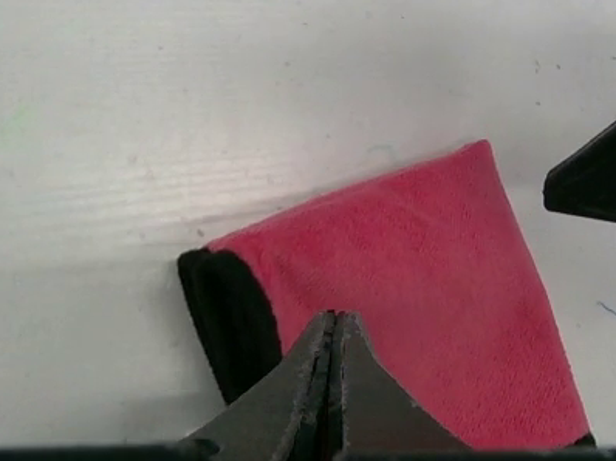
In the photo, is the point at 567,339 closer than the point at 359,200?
No

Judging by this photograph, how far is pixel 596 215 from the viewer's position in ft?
0.63

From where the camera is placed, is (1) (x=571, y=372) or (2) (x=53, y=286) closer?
(2) (x=53, y=286)

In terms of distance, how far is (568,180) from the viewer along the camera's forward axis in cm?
19.4

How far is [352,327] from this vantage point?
0.427 feet

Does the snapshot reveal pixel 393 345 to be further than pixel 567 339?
No

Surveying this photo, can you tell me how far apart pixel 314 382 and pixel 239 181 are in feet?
0.48

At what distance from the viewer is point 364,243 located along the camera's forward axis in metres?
0.22

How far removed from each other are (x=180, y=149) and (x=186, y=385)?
3.37 inches

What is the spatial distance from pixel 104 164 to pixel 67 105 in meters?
0.02

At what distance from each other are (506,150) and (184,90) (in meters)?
0.15

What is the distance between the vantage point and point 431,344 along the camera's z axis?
235 millimetres

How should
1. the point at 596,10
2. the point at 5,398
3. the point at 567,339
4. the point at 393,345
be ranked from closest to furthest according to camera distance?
the point at 5,398 → the point at 393,345 → the point at 567,339 → the point at 596,10

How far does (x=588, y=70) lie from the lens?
1.024 feet

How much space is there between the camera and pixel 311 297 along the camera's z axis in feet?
0.68

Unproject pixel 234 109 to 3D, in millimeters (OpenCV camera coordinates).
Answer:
(-28, -47, 238)

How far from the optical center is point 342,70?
25.7cm

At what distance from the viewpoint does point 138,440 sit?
0.692 ft

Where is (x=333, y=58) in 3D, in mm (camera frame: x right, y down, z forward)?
(11, -74, 257)

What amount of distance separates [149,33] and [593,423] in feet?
0.87

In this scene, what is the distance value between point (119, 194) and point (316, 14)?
0.366 feet

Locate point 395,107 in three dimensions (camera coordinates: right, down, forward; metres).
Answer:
(0.039, -0.055, 0.265)

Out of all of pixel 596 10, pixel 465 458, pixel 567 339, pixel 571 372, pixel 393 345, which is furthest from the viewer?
pixel 596 10
